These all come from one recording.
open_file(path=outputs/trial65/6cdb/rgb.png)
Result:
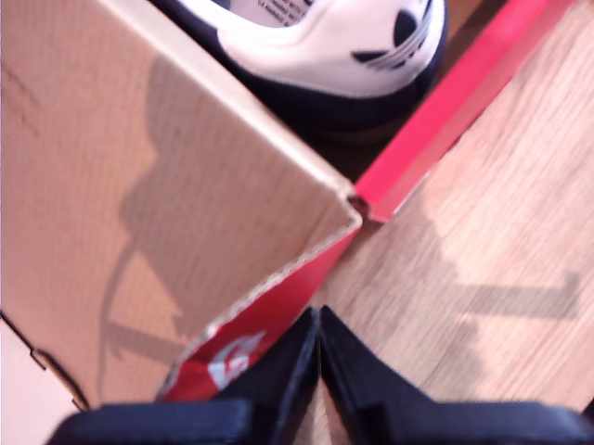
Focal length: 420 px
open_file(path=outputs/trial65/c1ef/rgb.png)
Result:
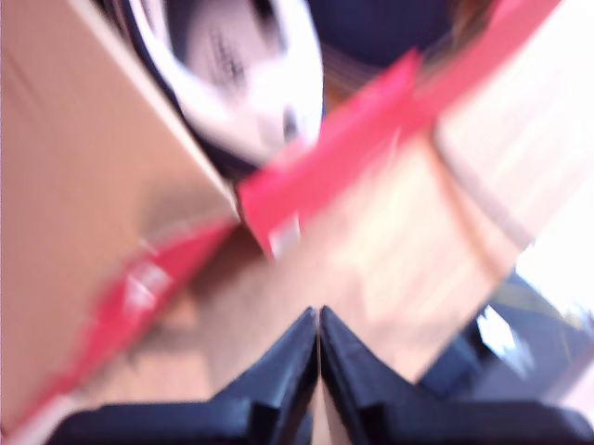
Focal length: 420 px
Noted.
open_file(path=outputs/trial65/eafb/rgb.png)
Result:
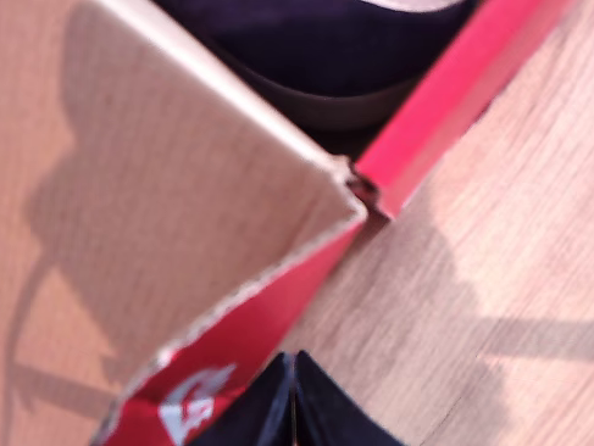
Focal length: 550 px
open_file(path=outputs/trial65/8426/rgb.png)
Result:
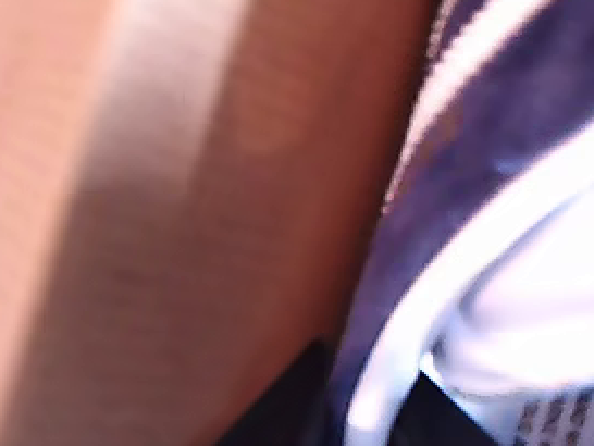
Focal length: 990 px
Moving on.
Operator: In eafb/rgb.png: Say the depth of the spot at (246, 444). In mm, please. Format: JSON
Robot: {"value_mm": 86}
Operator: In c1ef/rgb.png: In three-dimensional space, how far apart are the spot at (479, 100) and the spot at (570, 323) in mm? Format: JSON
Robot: {"value_mm": 157}
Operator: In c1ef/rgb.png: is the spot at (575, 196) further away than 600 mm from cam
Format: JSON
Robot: {"value": false}
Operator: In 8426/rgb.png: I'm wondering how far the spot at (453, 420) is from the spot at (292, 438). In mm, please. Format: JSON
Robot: {"value_mm": 17}
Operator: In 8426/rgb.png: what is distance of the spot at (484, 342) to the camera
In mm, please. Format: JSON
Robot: {"value_mm": 105}
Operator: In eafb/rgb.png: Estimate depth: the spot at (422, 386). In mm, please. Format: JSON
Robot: {"value_mm": 189}
